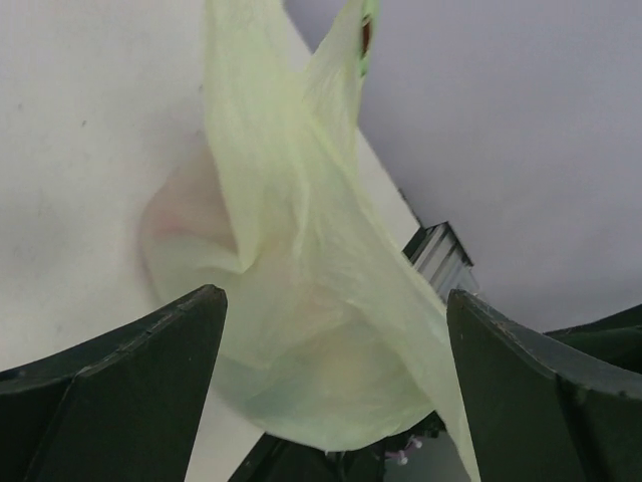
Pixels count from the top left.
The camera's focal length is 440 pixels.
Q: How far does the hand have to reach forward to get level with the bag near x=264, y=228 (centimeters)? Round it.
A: Approximately 12 centimeters.
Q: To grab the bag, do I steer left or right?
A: Left, no doubt.
